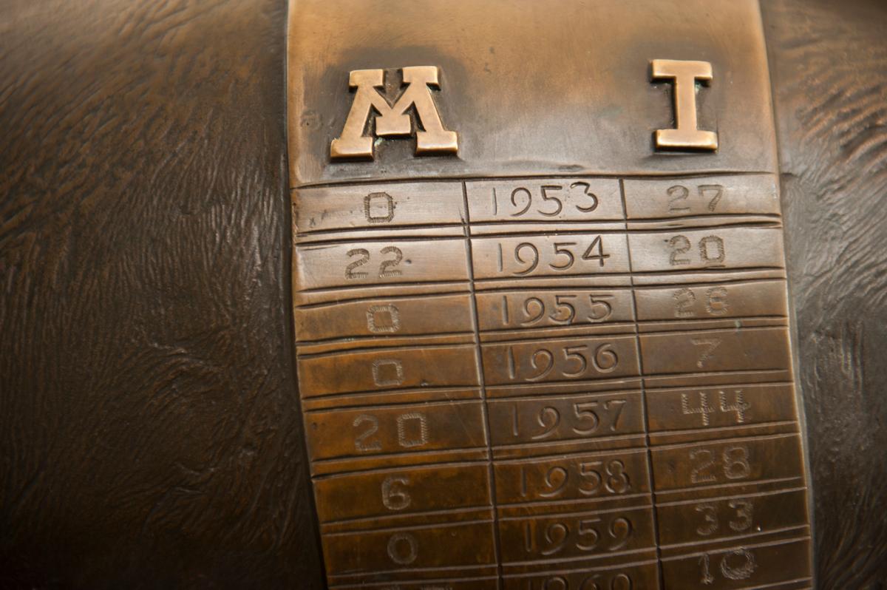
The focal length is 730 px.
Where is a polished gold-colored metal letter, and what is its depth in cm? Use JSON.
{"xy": [393, 114], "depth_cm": 15.0}
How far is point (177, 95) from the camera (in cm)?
15.7
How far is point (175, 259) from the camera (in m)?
0.15
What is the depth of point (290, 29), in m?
0.16
